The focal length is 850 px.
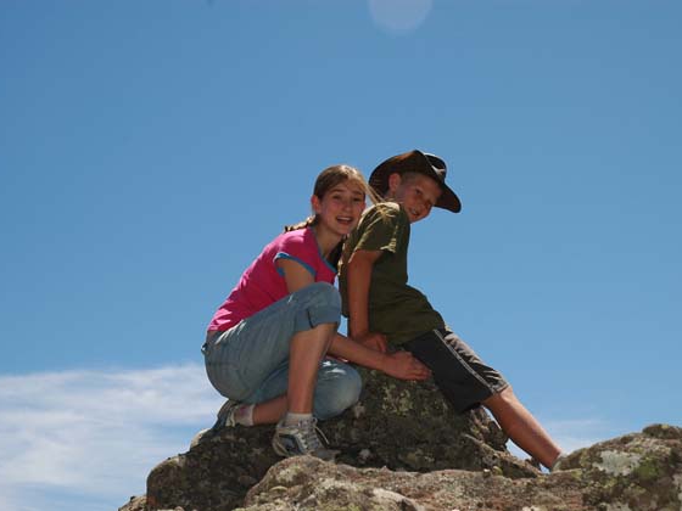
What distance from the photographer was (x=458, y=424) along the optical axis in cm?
761

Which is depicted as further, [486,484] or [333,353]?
[333,353]

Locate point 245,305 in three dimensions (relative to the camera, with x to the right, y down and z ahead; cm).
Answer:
(-80, 42, 716)

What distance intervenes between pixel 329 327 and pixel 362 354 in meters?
0.99

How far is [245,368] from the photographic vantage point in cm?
680

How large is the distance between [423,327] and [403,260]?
64cm

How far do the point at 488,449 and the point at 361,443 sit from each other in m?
1.15

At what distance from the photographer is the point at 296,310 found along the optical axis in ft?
21.3

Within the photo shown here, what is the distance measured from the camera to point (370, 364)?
7.45 meters

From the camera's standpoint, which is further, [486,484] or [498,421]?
[498,421]

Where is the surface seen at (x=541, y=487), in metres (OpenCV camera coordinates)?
(1.12, 1.29, 4.74)

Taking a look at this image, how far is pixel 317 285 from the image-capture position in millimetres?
6554

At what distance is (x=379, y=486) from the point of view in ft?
15.4

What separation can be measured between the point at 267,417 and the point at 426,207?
2.79 meters

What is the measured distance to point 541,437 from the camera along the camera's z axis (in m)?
7.64

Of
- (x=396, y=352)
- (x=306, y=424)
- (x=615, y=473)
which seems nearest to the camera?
(x=615, y=473)

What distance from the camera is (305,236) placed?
693 cm

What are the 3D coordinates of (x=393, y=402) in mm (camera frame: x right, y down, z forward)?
(465, 1289, 7487)

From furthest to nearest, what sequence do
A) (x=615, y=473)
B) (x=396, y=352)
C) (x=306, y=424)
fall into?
1. (x=396, y=352)
2. (x=306, y=424)
3. (x=615, y=473)

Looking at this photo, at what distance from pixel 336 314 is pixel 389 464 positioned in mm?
1516

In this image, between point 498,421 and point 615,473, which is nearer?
point 615,473

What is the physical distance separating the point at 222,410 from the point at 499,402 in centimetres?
249

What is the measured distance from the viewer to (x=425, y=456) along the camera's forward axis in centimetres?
725
